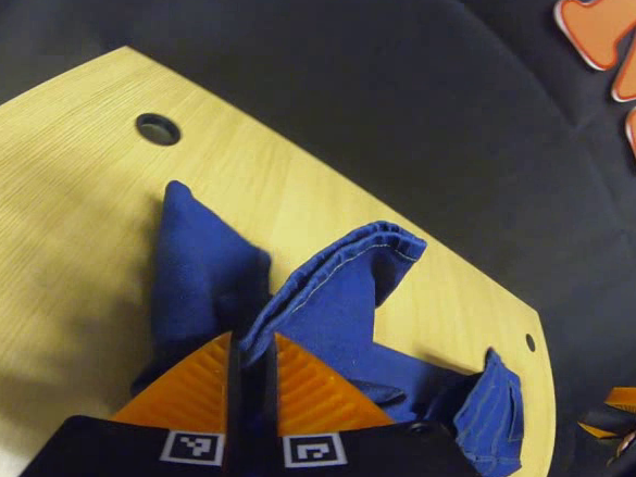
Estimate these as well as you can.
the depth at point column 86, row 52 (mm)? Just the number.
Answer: 374
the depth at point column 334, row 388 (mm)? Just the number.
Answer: 105
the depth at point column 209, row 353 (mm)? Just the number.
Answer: 122
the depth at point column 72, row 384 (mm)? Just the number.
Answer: 158
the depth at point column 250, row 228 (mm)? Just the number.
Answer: 349
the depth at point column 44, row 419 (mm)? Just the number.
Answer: 131
